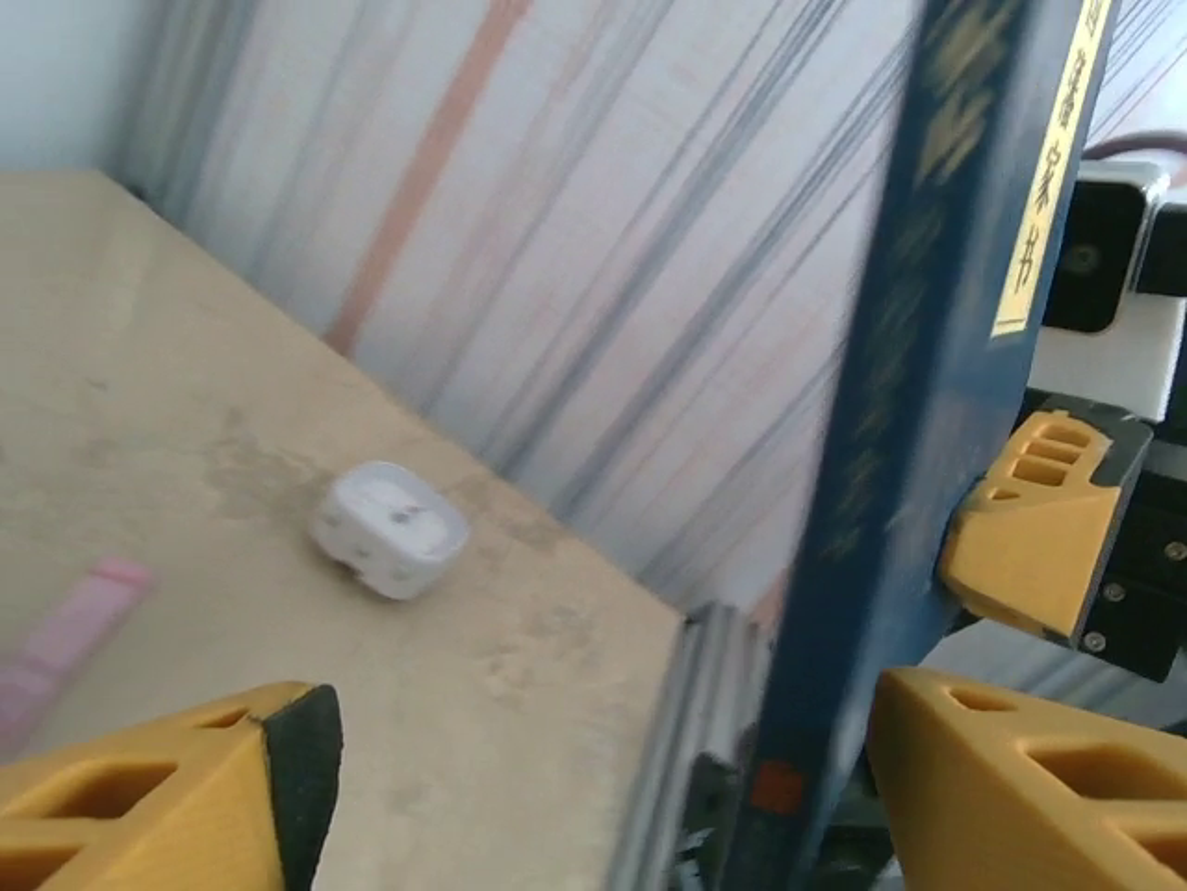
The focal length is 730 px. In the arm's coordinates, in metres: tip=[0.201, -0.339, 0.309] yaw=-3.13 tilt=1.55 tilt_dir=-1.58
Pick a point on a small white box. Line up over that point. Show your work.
Small white box: pixel (390, 529)
Where the gripper would land: (602, 715)
Offset right in the picture ≈ -0.018 m
Offset up in the picture ≈ 0.327 m
Picture right, in the arm's axes = (cos(yaw), sin(yaw)) = (cos(-3.13), sin(-3.13)) = (-1.000, -0.012)
Picture up, in the arm's axes = (-sin(yaw), cos(yaw)) = (0.012, -1.000)
Move = offset right × picture right + offset up × picture up = -0.018 × (-1.000, -0.012) + 0.327 × (0.012, -1.000) = (0.022, -0.327) m
New position = tip + move = (0.201, -0.339) + (0.022, -0.327) = (0.223, -0.666) m
Length of the move = √(0.022² + (-0.327)²) = 0.328 m
Lined up before moving (within 0.02 m)? 0.328 ≥ 0.02, so no
